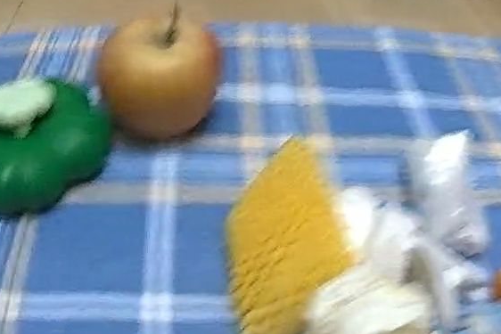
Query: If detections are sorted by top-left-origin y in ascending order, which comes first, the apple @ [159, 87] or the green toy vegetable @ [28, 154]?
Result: The apple.
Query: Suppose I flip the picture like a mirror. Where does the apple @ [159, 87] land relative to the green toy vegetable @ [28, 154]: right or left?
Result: Left.
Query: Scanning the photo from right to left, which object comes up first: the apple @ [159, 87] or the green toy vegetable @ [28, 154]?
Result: The apple.
